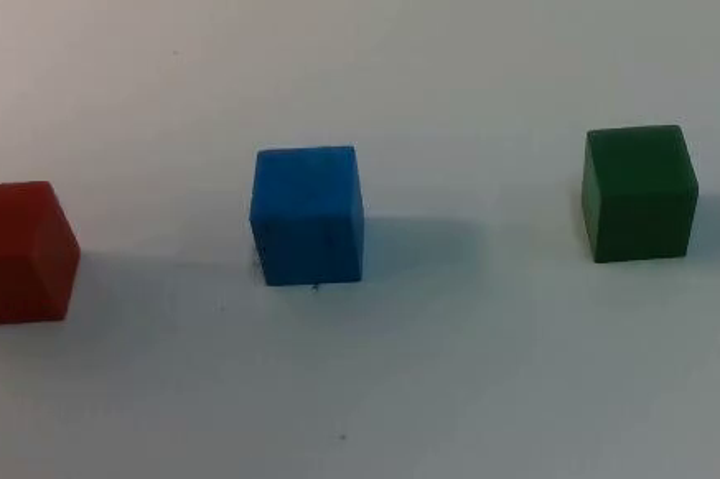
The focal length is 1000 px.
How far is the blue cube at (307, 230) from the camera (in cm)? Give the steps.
True size ≈ 6.9 cm
Edges: (303, 148), (310, 284)
Size in the image = √((310 − 303)² + (284 − 148)²) = 136 px
Distance from the camera = focal length × true size ÷ size in the image = 1000 × 6.9 ÷ 136 = 50.7 cm
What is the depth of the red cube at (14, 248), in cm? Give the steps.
True size ≈ 6.8 cm
Edges: (14, 183), (14, 321)
Size in the image = 321 − 183 = 138 px
Distance from the camera = focal length × true size ÷ size in the image = 1000 × 6.8 ÷ 138 = 49.3 cm
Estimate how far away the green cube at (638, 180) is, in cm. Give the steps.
True size ≈ 6.7 cm
Edges: (635, 127), (644, 257)
Size in the image = √((644 − 635)² + (257 − 127)²) = 130 px
Distance from the camera = focal length × true size ÷ size in the image = 1000 × 6.7 ÷ 130 = 51.5 cm
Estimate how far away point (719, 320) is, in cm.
49.7
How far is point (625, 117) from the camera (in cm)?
59.9
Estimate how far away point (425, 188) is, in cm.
56.4
